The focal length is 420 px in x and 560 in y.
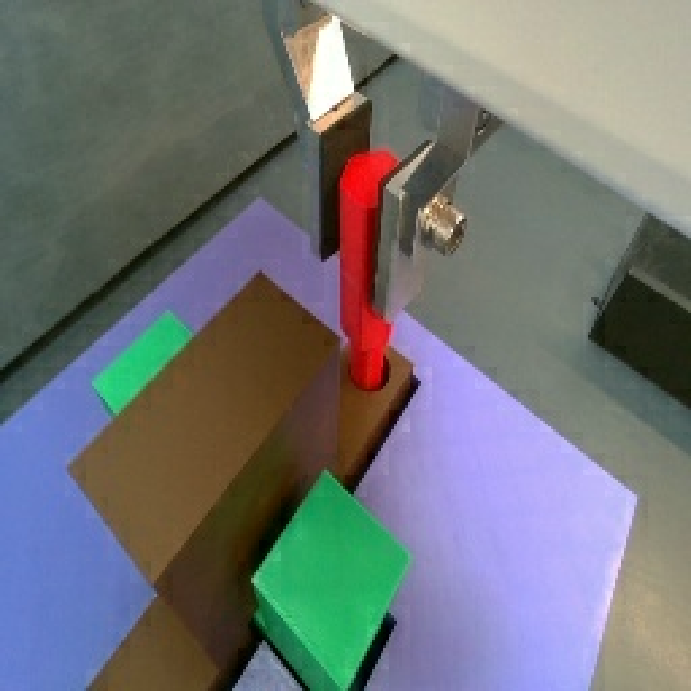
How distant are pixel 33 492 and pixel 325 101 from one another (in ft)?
0.517

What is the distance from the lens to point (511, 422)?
0.634 ft

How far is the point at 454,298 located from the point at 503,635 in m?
0.186

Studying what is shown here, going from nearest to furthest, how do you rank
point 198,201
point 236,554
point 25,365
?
point 236,554 < point 25,365 < point 198,201

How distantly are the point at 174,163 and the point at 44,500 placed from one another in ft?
0.686

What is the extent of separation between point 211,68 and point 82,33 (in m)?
0.089

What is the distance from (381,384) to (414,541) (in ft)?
0.169

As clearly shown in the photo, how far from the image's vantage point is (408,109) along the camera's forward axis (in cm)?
42.2

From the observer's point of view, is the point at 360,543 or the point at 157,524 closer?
the point at 157,524

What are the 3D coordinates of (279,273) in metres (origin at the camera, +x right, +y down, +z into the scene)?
(-0.031, -0.030, 0.229)

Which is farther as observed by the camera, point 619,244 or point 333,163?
point 619,244

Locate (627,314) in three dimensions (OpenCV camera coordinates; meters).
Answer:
(0.185, -0.016, 0.266)

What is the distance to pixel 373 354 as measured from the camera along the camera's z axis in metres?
0.175

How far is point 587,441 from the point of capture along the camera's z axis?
0.829 feet

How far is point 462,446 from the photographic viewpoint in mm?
186

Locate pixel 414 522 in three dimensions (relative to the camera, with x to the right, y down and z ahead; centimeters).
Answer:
(3.1, 5.2, 16.9)

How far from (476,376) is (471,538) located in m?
0.062

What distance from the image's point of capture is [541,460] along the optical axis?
0.185 meters

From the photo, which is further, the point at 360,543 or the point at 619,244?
the point at 619,244

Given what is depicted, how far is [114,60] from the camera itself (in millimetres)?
287

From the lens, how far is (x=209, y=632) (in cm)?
11.0

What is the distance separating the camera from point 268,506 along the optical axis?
0.358 ft

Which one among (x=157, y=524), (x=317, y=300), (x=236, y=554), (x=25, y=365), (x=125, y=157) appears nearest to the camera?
(x=157, y=524)
